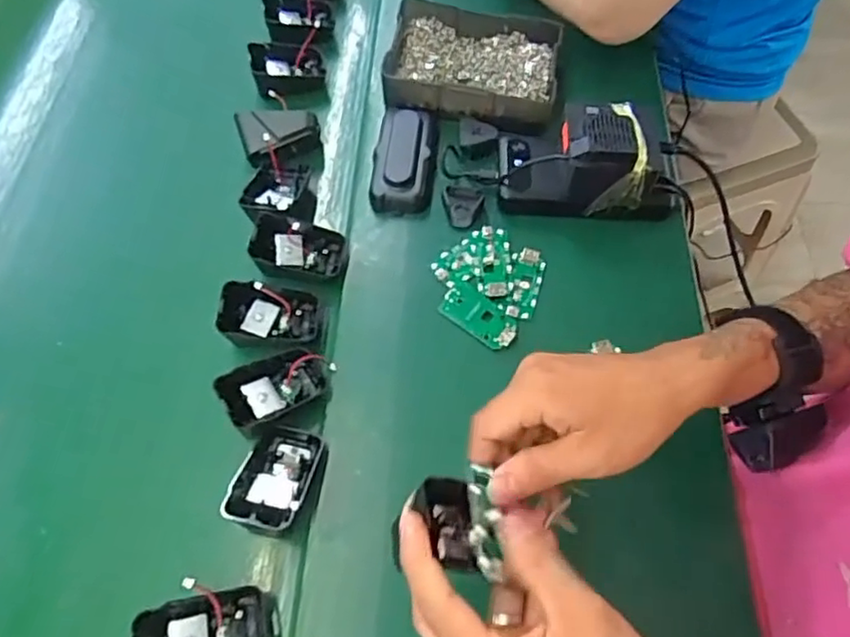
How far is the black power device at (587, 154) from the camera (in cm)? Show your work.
Edge pixels: (499, 157), (665, 161)
True size: about 14.2 cm
Size in the image = sqrt((665 - 499)^2 + (161 - 157)^2) = 166 px
Focal length: about 630 px
Depth = focal length * true size / size in the image = 630 * 14.2 / 166 = 53.9 cm
